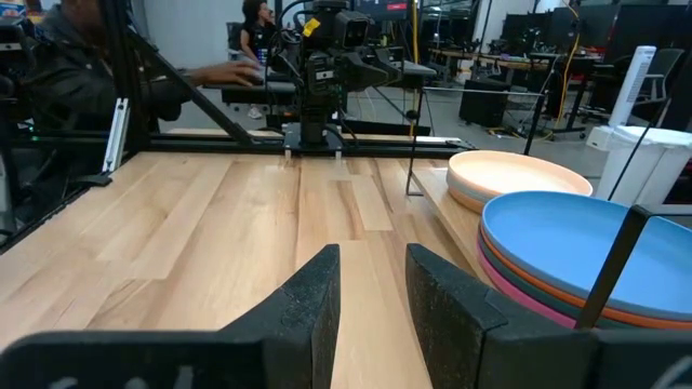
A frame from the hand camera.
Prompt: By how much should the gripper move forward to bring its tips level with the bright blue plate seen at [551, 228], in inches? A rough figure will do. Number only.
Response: 10

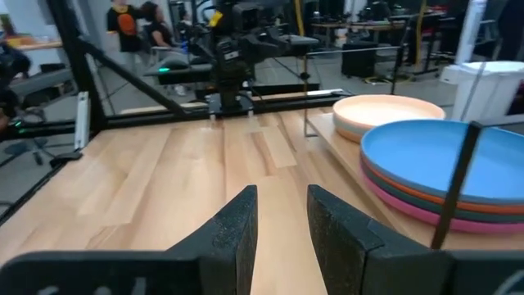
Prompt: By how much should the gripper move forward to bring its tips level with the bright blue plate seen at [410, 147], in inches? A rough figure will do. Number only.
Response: 10

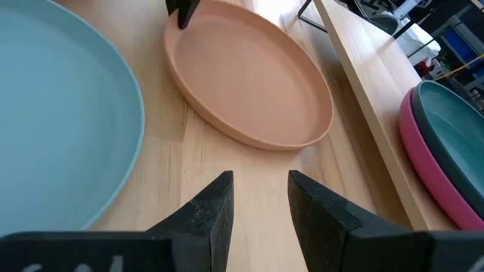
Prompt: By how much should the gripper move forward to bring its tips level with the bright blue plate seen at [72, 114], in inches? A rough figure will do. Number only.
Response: 2

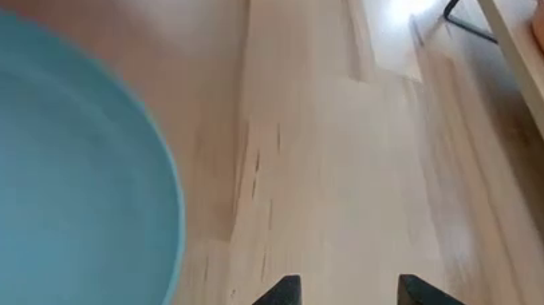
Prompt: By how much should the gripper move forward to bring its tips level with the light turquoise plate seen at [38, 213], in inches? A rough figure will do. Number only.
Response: 2

